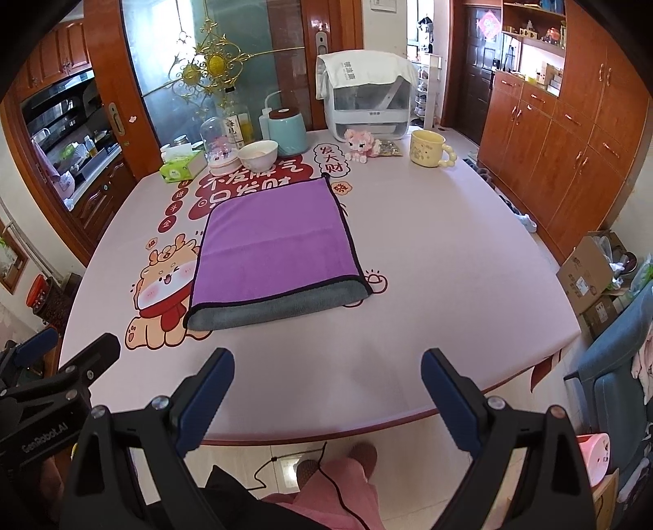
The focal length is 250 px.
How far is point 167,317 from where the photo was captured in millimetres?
367

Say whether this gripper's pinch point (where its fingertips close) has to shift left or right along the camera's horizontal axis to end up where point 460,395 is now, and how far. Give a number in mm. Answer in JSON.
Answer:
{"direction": "right", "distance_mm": 48}

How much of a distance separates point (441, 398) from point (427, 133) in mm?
692

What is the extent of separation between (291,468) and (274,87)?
1.414m

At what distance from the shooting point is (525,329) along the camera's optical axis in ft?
1.022

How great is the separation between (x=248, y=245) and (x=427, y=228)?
34.2 centimetres

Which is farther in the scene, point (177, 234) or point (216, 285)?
point (177, 234)

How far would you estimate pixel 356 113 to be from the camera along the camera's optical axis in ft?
1.960

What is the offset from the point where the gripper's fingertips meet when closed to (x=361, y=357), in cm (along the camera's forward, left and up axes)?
(18.8, -4.3, -6.6)

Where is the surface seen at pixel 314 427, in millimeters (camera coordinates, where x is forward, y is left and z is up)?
(269, 17, -181)

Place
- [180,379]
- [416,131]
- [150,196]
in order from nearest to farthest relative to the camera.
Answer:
[180,379], [416,131], [150,196]

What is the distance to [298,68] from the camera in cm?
60.3

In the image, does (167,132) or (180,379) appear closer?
(180,379)

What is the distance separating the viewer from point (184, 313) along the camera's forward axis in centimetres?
37.0

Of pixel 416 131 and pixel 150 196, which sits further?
pixel 150 196

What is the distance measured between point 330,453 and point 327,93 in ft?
4.070

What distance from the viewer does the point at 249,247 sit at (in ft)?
1.448

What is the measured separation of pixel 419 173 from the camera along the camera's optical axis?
572 mm

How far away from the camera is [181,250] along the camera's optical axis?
0.459 meters

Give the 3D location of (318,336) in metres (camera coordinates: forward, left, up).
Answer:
(0.339, 0.013, -0.077)

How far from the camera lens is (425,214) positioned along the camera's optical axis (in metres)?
0.474

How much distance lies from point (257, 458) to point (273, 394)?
80.6cm

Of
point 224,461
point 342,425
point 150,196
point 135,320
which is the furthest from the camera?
point 224,461

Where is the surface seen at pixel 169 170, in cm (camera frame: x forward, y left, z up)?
(61.3, 49.9, 34.7)

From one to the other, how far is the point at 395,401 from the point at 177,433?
0.277 meters

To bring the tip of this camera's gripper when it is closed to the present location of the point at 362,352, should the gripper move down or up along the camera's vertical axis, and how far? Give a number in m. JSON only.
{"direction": "down", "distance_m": 0.059}

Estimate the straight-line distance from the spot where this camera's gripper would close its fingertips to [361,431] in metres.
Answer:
0.222
